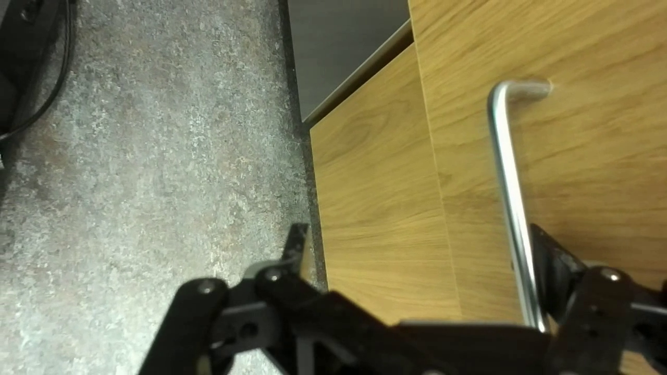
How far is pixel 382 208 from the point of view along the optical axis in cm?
59.2

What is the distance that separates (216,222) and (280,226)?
0.14 metres

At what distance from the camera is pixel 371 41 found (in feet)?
1.82

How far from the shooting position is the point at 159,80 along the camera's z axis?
82.8cm

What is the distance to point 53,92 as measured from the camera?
0.74 meters

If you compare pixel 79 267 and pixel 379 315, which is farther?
pixel 79 267

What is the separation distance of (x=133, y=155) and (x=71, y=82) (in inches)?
7.22

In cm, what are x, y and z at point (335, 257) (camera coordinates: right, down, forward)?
(0.1, 14.0, 77.5)

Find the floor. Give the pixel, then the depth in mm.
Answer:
(157,157), 803 mm

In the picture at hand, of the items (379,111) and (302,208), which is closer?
(379,111)

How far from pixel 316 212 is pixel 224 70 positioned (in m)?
0.40

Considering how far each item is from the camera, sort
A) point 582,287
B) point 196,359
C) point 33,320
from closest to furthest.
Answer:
point 196,359, point 582,287, point 33,320

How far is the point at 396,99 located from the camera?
53.9cm

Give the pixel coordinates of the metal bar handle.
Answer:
[513,203]

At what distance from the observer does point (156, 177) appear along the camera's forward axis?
79.7 centimetres

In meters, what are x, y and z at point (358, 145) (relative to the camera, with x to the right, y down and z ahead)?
(0.041, -0.074, 0.652)

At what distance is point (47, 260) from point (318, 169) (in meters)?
0.54

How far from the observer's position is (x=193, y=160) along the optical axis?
0.83 meters

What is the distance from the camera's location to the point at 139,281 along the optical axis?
2.478 feet
